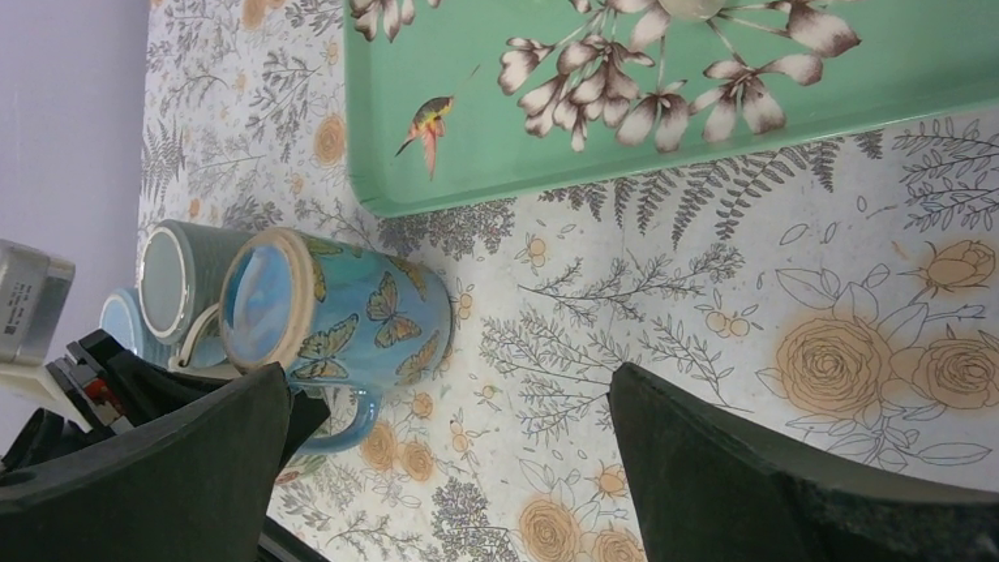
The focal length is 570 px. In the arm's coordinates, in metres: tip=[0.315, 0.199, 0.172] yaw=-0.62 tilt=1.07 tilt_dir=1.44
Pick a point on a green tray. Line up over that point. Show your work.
Green tray: pixel (886, 47)
Spot straight below the gripper: (677, 344)
Gap right in the picture ≈ 0.085 m
Gap up in the picture ≈ 0.117 m
Picture right, in the arm's axes = (cos(yaw), sin(yaw)) = (cos(-0.62), sin(-0.62)) = (0.814, -0.581)
Picture up, in the arm's axes = (-sin(yaw), cos(yaw)) = (0.581, 0.814)
Move = gap right × picture right + gap up × picture up = 0.085 × (0.814, -0.581) + 0.117 × (0.581, 0.814) = (0.137, 0.046) m
New position = tip + move = (0.315, 0.199) + (0.137, 0.046) = (0.452, 0.245) m
Length of the move = √(0.137² + 0.046²) = 0.145 m
Lined up before the move (within 0.02 m)? 0.145 ≥ 0.02, so no
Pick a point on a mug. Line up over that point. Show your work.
Mug: pixel (337, 310)
Spot straight below the gripper: (677, 344)
Gap right in the picture ≈ -0.138 m
Gap up in the picture ≈ 0.017 m
Picture right, in the arm's axes = (cos(yaw), sin(yaw)) = (cos(-0.62), sin(-0.62)) = (0.814, -0.581)
Picture up, in the arm's axes = (-sin(yaw), cos(yaw)) = (0.581, 0.814)
Move = gap right × picture right + gap up × picture up = -0.138 × (0.814, -0.581) + 0.017 × (0.581, 0.814) = (-0.102, 0.094) m
New position = tip + move = (0.315, 0.199) + (-0.102, 0.094) = (0.213, 0.293) m
Length of the move = √((-0.102)² + 0.094²) = 0.139 m
Lined up before the move (within 0.02 m)? 0.139 ≥ 0.02, so no
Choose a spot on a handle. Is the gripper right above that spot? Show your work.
Handle: pixel (337, 442)
Spot straight below the gripper: (677, 344)
Gap right in the picture ≈ -0.197 m
Gap up in the picture ≈ -0.067 m
Picture right, in the arm's axes = (cos(yaw), sin(yaw)) = (cos(-0.62), sin(-0.62)) = (0.814, -0.581)
Picture up, in the arm's axes = (-sin(yaw), cos(yaw)) = (0.581, 0.814)
Move = gap right × picture right + gap up × picture up = -0.197 × (0.814, -0.581) + (-0.067) × (0.581, 0.814) = (-0.199, 0.060) m
New position = tip + move = (0.315, 0.199) + (-0.199, 0.060) = (0.116, 0.259) m
Length of the move = √((-0.199)² + 0.060²) = 0.208 m
Lined up (within 0.02 m)? 0.208 ≥ 0.02, so no
